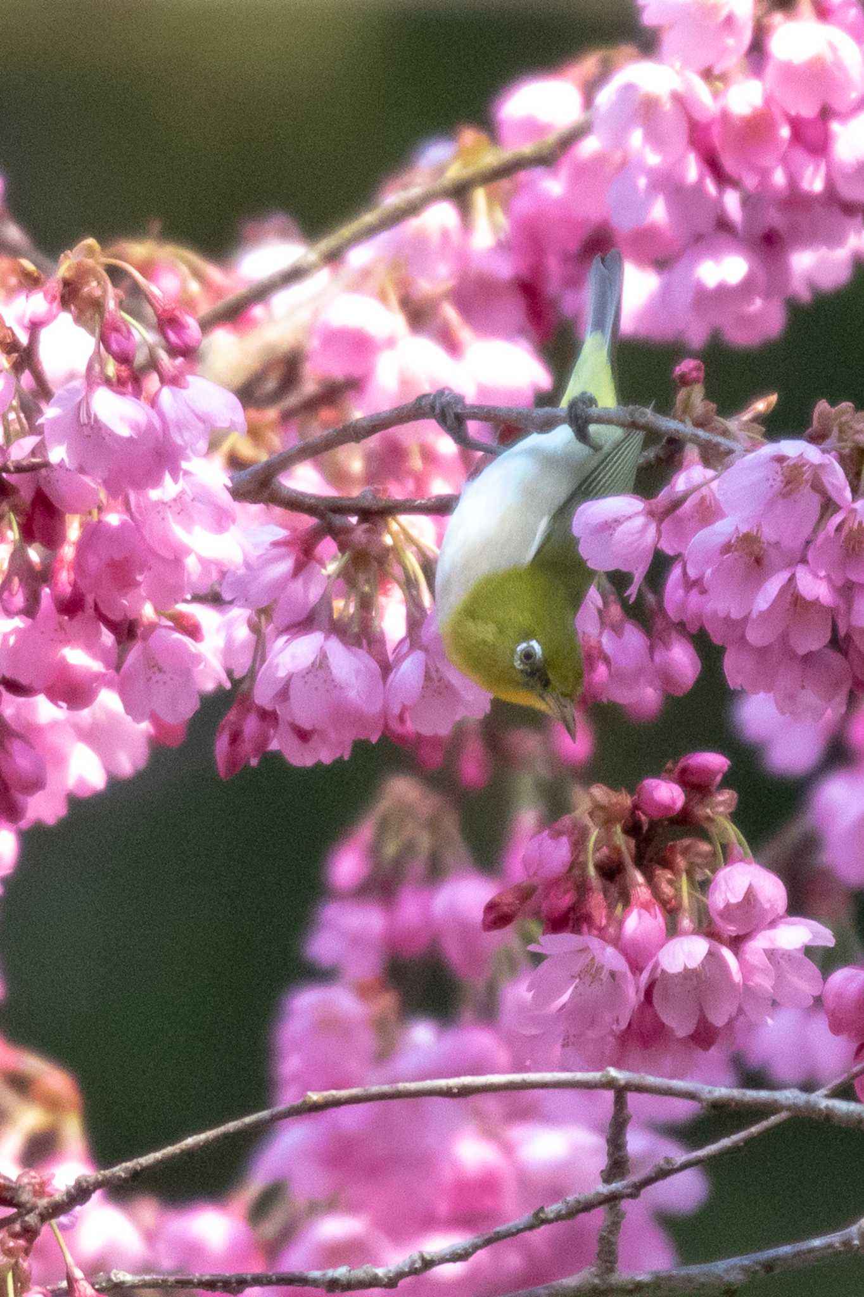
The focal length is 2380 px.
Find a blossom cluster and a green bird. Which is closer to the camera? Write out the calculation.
Blossom cluster: at (655, 926), depth ≈ 48.7 cm
Green bird: at (532, 534), depth ≈ 59.3 cm
Compare the depths: 48.7 < 59.3
Closer to the camera: blossom cluster
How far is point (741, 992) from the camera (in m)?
0.486
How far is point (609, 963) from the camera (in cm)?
48.1
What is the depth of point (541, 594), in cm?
58.4
